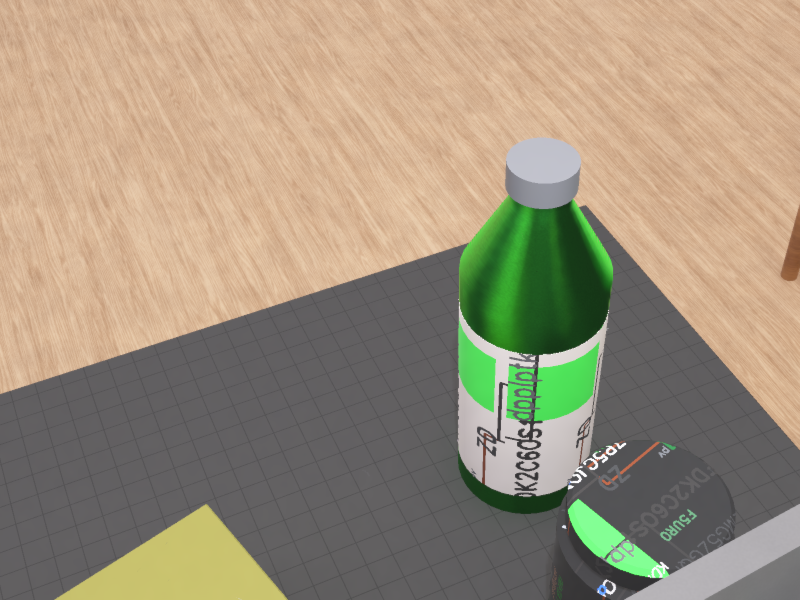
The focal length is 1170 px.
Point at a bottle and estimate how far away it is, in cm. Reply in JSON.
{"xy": [531, 335], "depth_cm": 49.4}
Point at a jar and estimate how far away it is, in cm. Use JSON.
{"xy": [636, 520], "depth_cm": 45.4}
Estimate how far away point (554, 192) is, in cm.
46.4
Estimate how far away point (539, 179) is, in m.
0.46
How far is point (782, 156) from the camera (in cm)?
224.3
